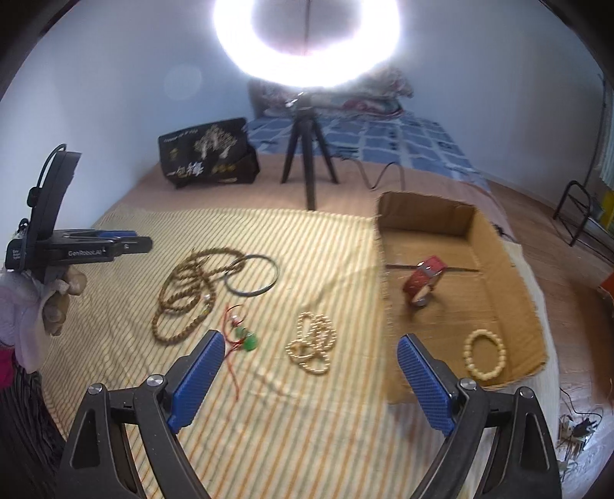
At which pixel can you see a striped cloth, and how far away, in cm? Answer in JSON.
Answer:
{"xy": [307, 421], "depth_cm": 17.5}

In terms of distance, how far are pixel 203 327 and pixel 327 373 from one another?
0.472 feet

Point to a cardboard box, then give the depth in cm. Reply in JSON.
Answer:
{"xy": [509, 306], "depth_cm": 20.1}

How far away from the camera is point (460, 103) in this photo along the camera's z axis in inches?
39.74

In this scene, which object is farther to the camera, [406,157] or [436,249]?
[406,157]

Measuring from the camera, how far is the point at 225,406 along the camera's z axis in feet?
0.602

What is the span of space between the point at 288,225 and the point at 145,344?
264 millimetres

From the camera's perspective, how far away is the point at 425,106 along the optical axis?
3.718 feet

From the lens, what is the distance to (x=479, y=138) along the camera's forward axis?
1.114 metres

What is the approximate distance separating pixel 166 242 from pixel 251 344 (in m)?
0.249

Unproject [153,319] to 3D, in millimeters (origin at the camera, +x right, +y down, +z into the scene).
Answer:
(-192, 65, 242)

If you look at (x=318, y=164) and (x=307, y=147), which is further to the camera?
(x=318, y=164)

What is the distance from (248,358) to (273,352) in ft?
0.084

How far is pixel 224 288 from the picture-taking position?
27.8cm

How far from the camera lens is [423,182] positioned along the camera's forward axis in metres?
0.463

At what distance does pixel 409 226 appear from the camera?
0.329 meters

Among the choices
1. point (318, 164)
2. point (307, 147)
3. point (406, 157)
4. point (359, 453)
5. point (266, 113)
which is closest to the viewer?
point (359, 453)

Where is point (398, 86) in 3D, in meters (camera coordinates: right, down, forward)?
(0.391, -0.783, 0.749)

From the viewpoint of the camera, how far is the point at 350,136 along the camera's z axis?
743mm
